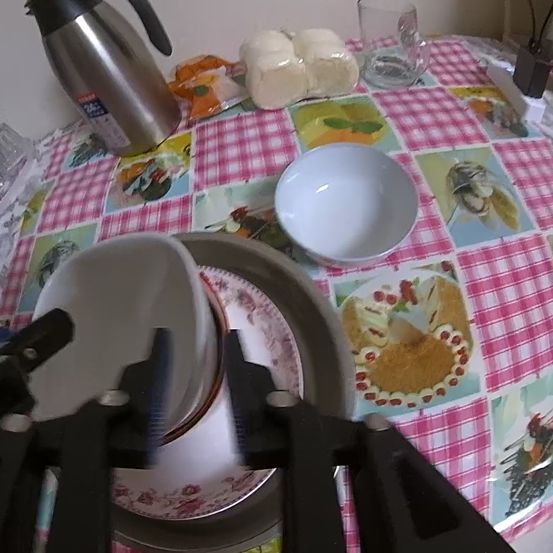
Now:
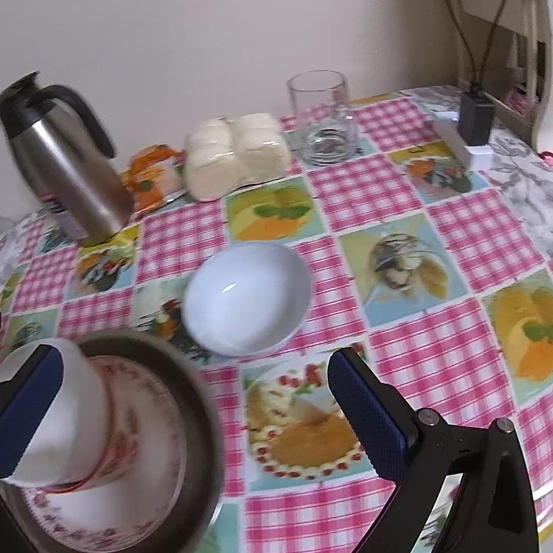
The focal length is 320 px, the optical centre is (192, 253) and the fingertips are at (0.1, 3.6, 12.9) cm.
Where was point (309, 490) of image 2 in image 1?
[410, 419]
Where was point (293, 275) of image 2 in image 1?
[386, 181]
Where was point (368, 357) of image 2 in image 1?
[457, 277]
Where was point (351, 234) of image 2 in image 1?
[427, 155]
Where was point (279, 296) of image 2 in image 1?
[373, 202]
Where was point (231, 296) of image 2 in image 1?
[326, 197]
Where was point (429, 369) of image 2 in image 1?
[509, 296]
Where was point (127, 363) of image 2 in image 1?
[210, 272]
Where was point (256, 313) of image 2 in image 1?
[353, 218]
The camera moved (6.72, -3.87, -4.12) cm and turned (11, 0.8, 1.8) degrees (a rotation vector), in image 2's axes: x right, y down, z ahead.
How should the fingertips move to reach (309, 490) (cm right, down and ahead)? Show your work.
Match in image 1: (410, 419)
Lens distortion: too large to triangulate
Depth by eye ≈ 18.3 cm
Right of the camera ≈ 9.0 cm
Down from the camera ≈ 18.1 cm
Offset = (right, down, depth) − fingertips = (9.0, 18.1, 18.3) − (0.1, 3.6, 12.9) = (8.9, 14.5, 5.4) cm
Between the fingers? no
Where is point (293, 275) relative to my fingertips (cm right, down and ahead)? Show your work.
Match in image 1: (386, 181)
Lens distortion: too large to triangulate
Depth by eye ≈ 27.6 cm
Right of the camera ≈ 9.0 cm
Down from the camera ≈ 1.9 cm
Offset = (right, down, depth) − fingertips = (9.0, 1.9, 27.6) − (0.1, 3.6, 12.9) = (8.9, -1.7, 14.7) cm
Between the fingers? no
